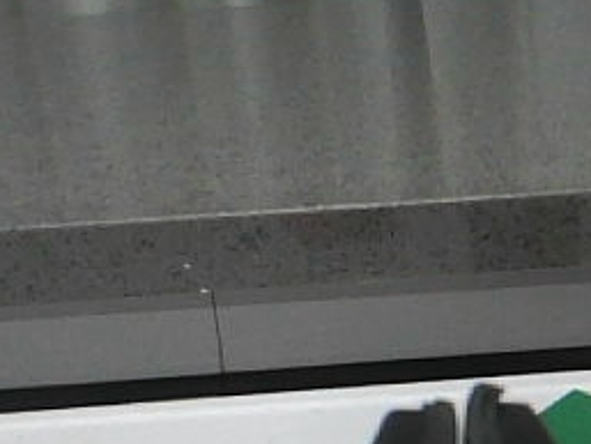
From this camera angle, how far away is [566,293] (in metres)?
0.55

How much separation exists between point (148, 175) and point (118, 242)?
0.07 metres

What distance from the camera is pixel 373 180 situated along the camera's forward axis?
1.852 ft

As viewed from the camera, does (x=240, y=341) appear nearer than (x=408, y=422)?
No

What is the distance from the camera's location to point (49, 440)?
560mm

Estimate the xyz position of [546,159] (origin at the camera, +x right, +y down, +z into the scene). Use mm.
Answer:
(128, -32, 567)

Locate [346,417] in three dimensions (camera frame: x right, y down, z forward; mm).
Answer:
(24, 93, 541)

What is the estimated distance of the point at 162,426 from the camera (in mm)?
557

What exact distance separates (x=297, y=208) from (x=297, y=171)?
0.06 meters

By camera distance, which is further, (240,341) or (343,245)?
(240,341)

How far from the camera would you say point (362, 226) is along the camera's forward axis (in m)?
0.53

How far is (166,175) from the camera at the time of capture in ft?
2.00

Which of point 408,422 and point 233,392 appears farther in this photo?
point 233,392

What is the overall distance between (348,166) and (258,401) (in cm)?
12.8

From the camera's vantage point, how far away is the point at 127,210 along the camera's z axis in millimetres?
558

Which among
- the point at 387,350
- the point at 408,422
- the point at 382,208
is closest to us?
the point at 408,422

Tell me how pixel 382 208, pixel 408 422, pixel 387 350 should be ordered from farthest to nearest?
1. pixel 387 350
2. pixel 382 208
3. pixel 408 422

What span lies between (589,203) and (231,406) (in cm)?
20.2

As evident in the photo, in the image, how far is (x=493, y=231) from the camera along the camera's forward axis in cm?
52.8

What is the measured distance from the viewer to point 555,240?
52.6 centimetres

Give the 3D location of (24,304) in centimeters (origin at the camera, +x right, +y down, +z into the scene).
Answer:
(-12.8, 4.0, 56.7)

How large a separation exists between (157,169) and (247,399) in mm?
136

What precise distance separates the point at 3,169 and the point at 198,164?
0.363 ft
